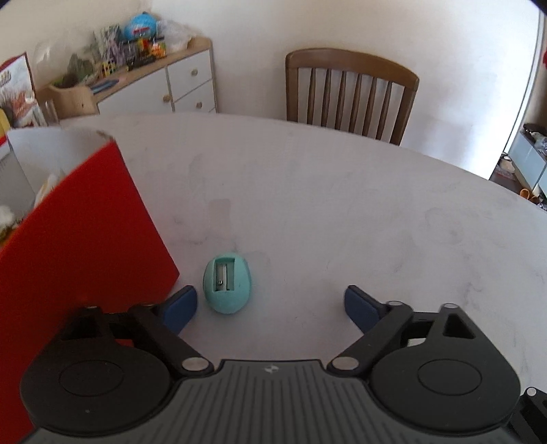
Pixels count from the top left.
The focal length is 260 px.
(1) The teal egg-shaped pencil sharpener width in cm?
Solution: 3.0
